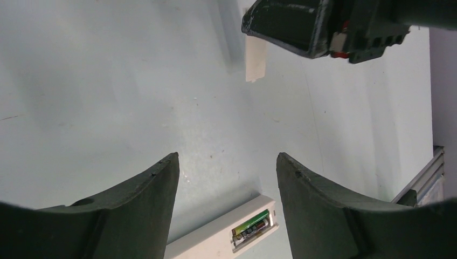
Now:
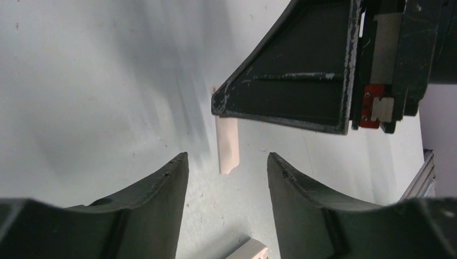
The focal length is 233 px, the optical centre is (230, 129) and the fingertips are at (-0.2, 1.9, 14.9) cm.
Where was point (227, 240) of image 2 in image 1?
[241, 192]
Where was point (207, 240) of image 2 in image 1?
[225, 189]
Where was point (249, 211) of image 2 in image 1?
[262, 172]
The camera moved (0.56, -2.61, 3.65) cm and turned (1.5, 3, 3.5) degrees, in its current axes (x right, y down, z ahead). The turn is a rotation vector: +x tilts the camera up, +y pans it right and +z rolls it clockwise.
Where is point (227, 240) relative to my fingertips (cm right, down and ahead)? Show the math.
Same point in image 1: (241, 192)
Lens distortion: small
Without the rotation = (241, 192) rotated by (-1.5, -3, -3.5) degrees = (233, 198)
Shift in y = 198 − 240 = -42 px
Pixels from centre = 198 − 129 = 69 px
Depth = (focal length × move down − pixels from centre × move ahead) / shift = (233 × (-2.61) − 69 × 3.65) / (-42) = (-608.13 − 251.85) / (-42) = -859.98 / (-42) = 20.5 cm
Right of the camera = (x − centre x) × depth / focal length = (227 − 230) × 20.5 / 233 = -0.3 cm
Down from the camera = (y − centre y) × depth / focal length = (240 − 129) × 20.5 / 233 = 9.8 cm
Offset = (right, down, depth) − fingertips = (-0.3, 9.8, 20.5) − (-0.2, 1.9, 14.9) = (-0.1, 7.9, 5.6) cm
Would the fingertips close on that exact spot? no
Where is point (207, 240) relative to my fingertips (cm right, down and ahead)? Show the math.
Same point in image 1: (225, 189)
Lens distortion: small
Without the rotation = (225, 189) rotated by (-1.5, -3, -3.5) degrees = (217, 196)
Shift in y = 196 − 240 = -44 px
Pixels from centre = 196 − 129 = 67 px
Depth = (focal length × move down − pixels from centre × move ahead) / shift = (233 × (-2.61) − 67 × 3.65) / (-44) = (-608.13 − 244.55) / (-44) = -852.68 / (-44) = 19.4 cm
Right of the camera = (x − centre x) × depth / focal length = (207 − 230) × 19.4 / 233 = -1.9 cm
Down from the camera = (y − centre y) × depth / focal length = (240 − 129) × 19.4 / 233 = 9.2 cm
Offset = (right, down, depth) − fingertips = (-1.9, 9.2, 19.4) − (-0.2, 1.9, 14.9) = (-1.7, 7.3, 4.5) cm
Would the fingertips close on that exact spot? no
